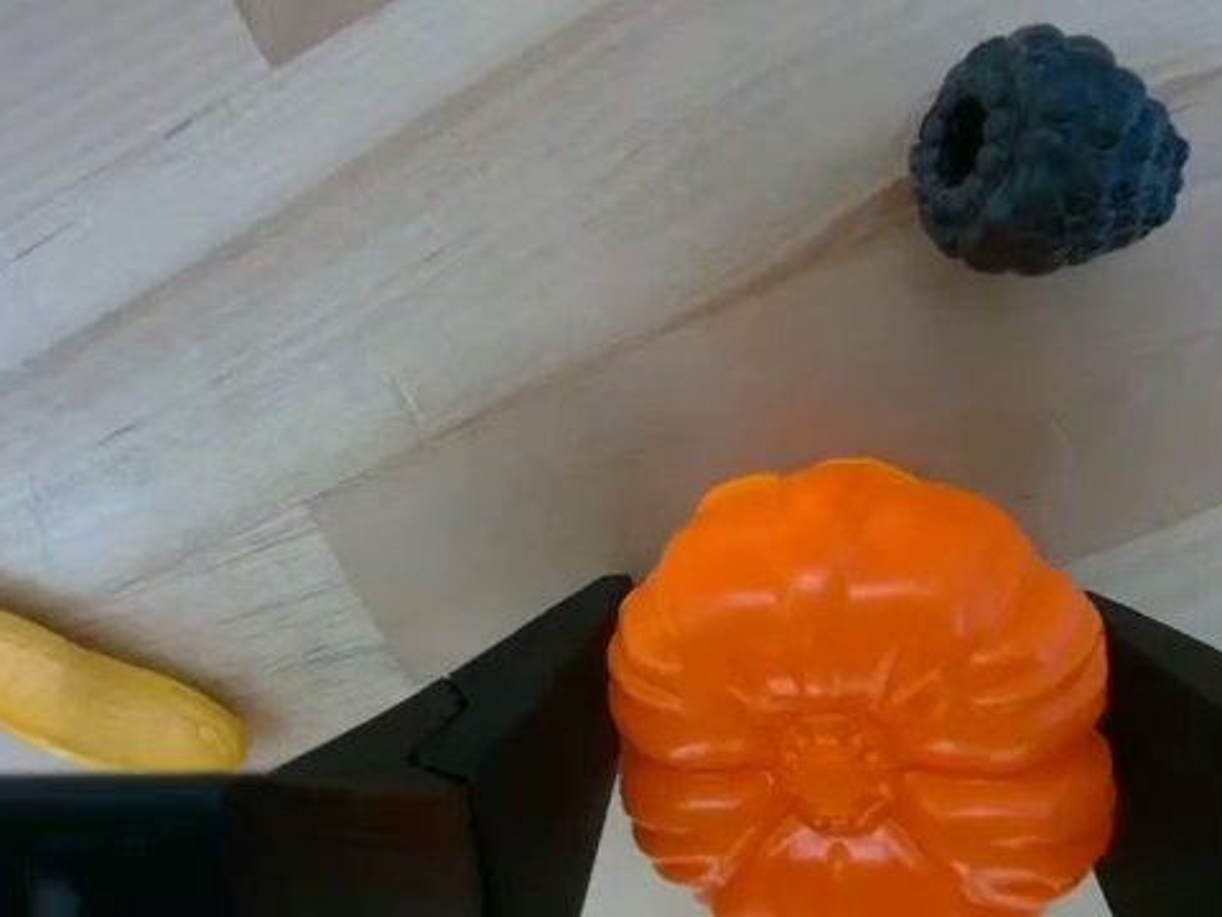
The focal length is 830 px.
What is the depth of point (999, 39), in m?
0.078
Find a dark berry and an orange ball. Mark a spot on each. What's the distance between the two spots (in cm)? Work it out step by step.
Dark berry: at (1047, 149), depth ≈ 7.3 cm
Orange ball: at (859, 689), depth ≈ 7.4 cm
Difference across the image ≈ 5.1 cm
Depth difference = 7.4 - 7.3 = 0.1 cm
Total distance = √(difference across the image² + depth difference²) = √(5.1² + 0.1²) = 5.1 cm
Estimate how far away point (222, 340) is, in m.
0.097
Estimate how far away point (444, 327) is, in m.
0.096
